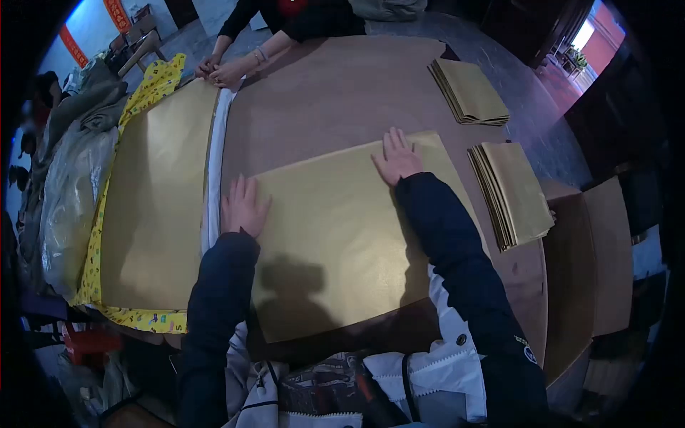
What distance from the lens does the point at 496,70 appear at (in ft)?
4.67

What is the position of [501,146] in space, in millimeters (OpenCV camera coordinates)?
(411, -177, 435)

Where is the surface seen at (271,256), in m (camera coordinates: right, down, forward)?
(-0.136, 0.080, 0.403)

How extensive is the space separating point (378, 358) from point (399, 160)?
0.36m

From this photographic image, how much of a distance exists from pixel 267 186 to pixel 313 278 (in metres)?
0.21

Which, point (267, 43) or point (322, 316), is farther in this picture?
point (267, 43)

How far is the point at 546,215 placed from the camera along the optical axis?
377 millimetres

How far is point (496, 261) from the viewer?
40.1 cm

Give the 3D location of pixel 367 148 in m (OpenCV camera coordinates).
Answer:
(0.057, -0.148, 0.470)

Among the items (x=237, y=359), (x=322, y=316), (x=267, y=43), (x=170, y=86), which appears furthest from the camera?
(x=170, y=86)

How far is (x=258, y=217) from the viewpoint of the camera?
1.335ft

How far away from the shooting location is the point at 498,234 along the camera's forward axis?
401 millimetres

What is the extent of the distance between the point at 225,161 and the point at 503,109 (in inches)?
30.22

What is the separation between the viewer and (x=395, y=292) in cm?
38.5

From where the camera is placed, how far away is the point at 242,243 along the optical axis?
376 mm

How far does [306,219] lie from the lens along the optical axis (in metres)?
0.42

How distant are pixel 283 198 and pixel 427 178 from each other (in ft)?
0.94

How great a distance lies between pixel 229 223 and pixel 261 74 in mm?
500

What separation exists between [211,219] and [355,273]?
308 mm

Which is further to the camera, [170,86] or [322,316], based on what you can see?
[170,86]

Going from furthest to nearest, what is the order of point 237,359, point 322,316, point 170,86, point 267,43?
1. point 170,86
2. point 267,43
3. point 322,316
4. point 237,359

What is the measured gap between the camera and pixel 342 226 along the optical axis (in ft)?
1.39
